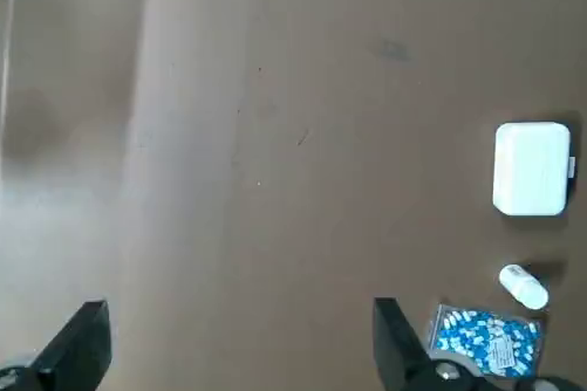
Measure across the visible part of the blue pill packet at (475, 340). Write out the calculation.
Actual size ~ 14.2 cm
Edge pixels: (431, 332), (540, 353)
Apparent size = sqrt((540 - 431)**2 + (353 - 332)**2) = 111 px
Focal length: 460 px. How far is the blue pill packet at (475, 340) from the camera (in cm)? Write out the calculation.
Depth = focal length * actual size / apparent size = 460 * 14.2 / 111 = 58.8 cm
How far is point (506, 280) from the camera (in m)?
0.555
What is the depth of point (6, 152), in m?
0.573
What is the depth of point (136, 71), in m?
0.551
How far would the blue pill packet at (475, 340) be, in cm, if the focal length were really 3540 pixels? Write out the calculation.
Depth = focal length * actual size / apparent size = 3540 * 14.2 / 111 = 452.9 cm
